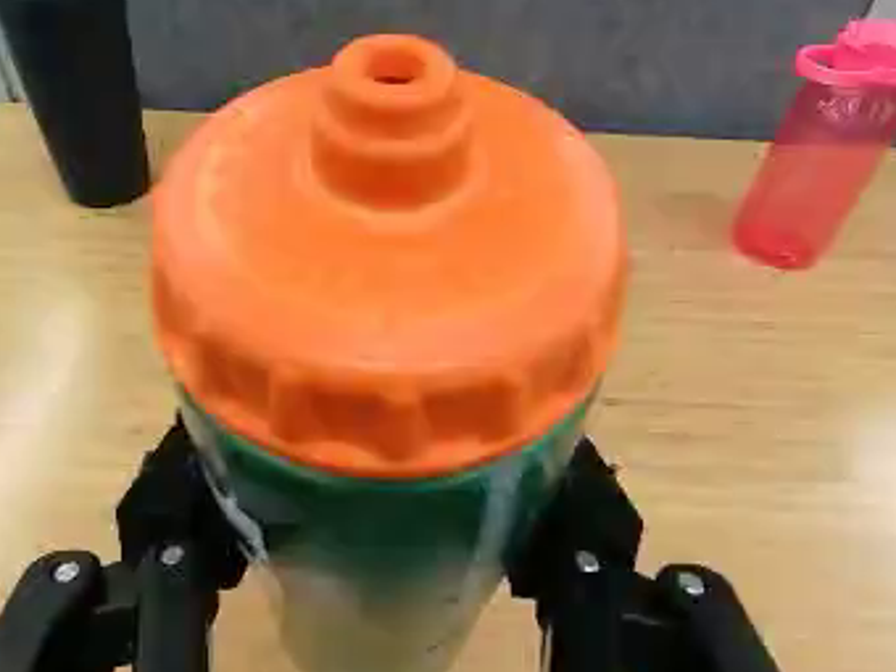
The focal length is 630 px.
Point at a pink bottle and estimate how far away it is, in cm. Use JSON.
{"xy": [836, 133], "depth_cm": 40.4}
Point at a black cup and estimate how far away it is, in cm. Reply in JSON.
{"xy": [56, 9], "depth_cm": 39.7}
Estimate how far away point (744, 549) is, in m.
0.303
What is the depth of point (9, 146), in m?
0.569
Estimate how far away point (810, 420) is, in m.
0.365
